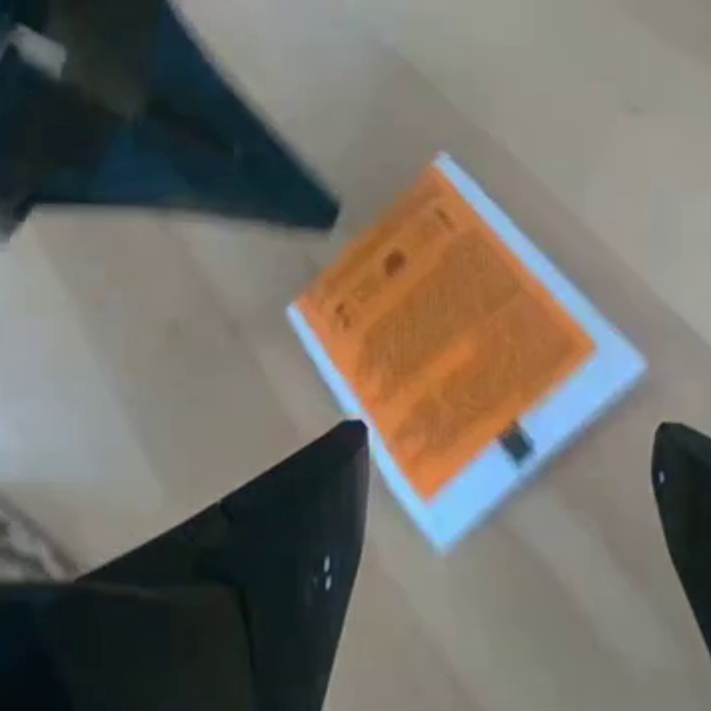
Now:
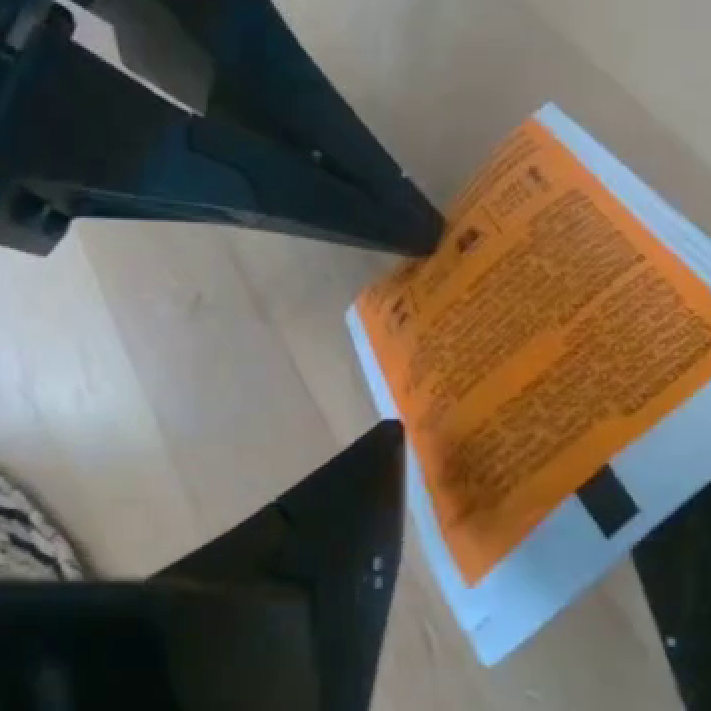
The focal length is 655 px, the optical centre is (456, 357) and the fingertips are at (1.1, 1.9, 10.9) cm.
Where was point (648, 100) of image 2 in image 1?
[514, 157]
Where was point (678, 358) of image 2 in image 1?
[551, 358]
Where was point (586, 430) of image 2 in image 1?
[499, 400]
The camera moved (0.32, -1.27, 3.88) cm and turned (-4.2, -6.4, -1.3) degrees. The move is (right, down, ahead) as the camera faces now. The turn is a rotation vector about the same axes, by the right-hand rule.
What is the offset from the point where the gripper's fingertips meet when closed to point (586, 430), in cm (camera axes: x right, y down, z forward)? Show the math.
Same point in image 1: (499, 400)
Lens distortion: small
With the camera's turn undone = (499, 400) rotated by (4.2, 6.4, 1.3) degrees = (573, 354)
Parallax in y = 354 − 430 = -76 px
Pixels from centre = 354 − 357 = -3 px
Depth = (focal length × move down − pixels from centre × move ahead) / parallax = (655 × (-1.27) − (-3) × 3.88) / (-76) = (-831.85 − (-11.64)) / (-76) = -820.21 / (-76) = 10.8 cm
Right of the camera = (x − centre x) × depth / focal length = (586 − 456) × 10.8 / 655 = 2.1 cm
Down from the camera = (y − centre y) × depth / focal length = (430 − 357) × 10.8 / 655 = 1.2 cm
Offset = (right, down, depth) − fingertips = (2.1, 1.2, 10.8) − (1.1, 1.9, 10.9) = (1.0, -0.7, -0.1) cm
If I closed now, would that point be between the fingertips? yes
